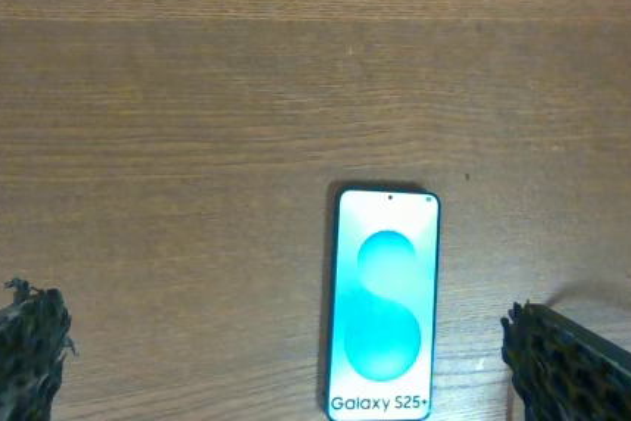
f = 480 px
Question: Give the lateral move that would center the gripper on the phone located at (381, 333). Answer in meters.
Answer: Best guess: 0.059 meters right.

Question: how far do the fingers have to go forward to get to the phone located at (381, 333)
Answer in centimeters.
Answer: Still 17.0 centimeters.

